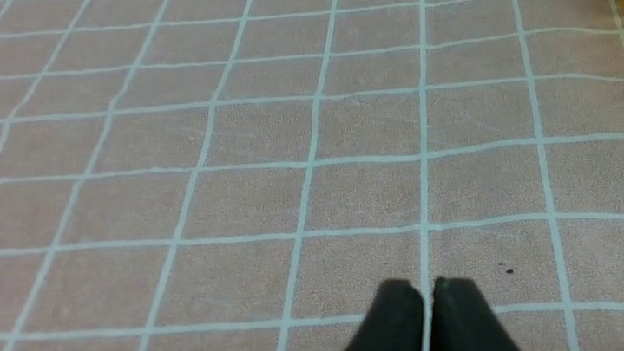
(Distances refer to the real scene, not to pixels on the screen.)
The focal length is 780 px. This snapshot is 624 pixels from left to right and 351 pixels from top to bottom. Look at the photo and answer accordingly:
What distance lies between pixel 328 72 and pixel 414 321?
0.905 ft

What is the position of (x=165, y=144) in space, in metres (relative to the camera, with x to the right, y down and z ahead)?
(-0.063, -0.014, 0.350)

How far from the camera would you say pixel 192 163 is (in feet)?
1.11

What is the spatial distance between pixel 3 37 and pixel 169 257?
20.2 centimetres

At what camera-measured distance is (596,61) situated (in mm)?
339

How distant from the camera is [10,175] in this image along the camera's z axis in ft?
1.15

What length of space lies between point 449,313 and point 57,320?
8.62 inches

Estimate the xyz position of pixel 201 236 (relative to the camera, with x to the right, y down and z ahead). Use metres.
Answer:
(-0.041, 0.023, 0.307)

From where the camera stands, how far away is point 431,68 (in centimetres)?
35.7

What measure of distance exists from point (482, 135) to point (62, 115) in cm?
19.3

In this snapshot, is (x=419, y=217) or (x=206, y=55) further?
(x=206, y=55)

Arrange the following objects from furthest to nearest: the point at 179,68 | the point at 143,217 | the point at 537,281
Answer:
the point at 179,68 > the point at 143,217 > the point at 537,281

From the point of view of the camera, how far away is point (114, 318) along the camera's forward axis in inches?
11.29

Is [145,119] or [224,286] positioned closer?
[224,286]

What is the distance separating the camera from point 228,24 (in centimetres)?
41.2

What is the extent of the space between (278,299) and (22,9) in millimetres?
265

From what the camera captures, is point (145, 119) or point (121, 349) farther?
point (145, 119)

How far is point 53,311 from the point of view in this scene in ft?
0.96

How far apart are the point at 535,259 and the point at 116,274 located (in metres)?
0.15

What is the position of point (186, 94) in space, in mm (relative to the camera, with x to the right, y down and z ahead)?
(-58, -38, 374)

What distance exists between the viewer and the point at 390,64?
36.3 cm

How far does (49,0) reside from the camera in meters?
0.46

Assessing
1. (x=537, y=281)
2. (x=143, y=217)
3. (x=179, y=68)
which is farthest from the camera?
(x=179, y=68)
